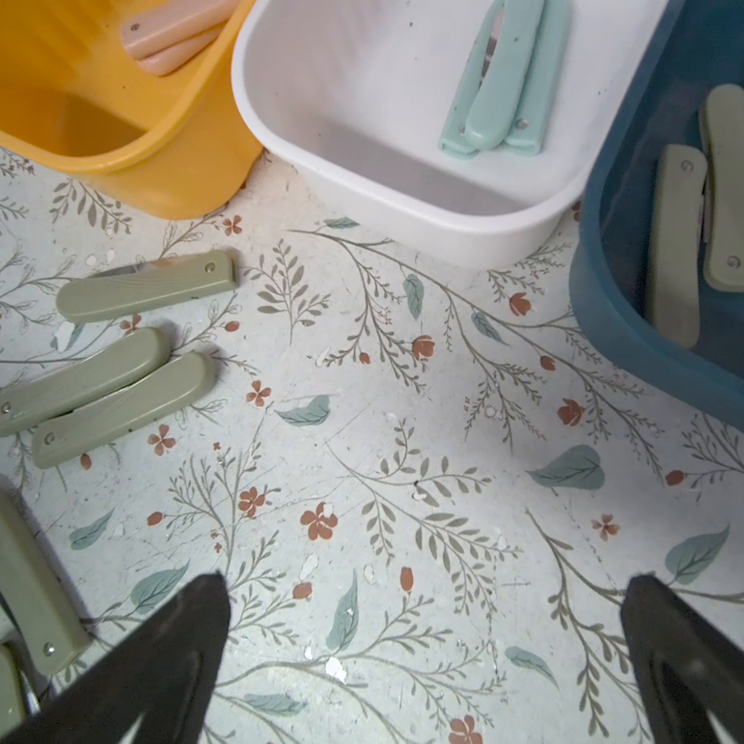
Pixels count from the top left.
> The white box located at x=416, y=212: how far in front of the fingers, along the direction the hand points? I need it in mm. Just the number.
104
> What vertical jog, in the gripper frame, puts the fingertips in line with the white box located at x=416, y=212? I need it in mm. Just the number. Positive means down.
-65
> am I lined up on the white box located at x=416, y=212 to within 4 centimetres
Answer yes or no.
No.
